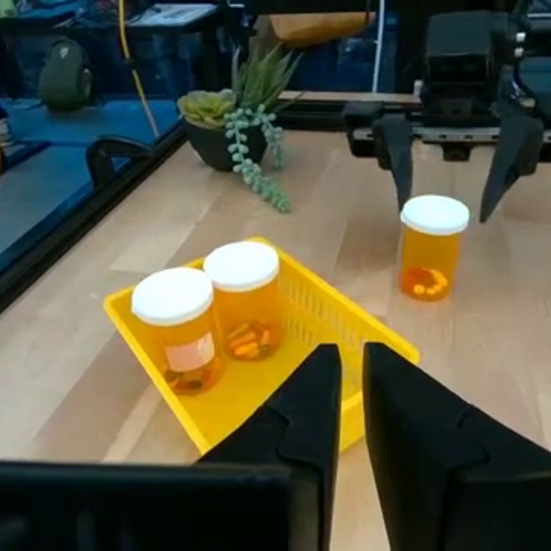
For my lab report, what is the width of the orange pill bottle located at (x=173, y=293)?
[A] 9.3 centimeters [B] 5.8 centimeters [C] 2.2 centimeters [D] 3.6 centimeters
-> D
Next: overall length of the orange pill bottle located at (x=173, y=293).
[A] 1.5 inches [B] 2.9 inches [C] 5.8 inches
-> B
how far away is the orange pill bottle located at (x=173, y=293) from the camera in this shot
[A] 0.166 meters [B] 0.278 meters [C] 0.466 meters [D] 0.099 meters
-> B
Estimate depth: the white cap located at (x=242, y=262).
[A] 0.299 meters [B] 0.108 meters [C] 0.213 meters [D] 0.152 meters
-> A
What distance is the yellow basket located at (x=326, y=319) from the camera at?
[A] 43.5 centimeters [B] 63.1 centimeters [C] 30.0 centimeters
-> C
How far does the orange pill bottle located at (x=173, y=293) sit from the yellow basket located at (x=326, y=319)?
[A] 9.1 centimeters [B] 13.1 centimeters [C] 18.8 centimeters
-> A
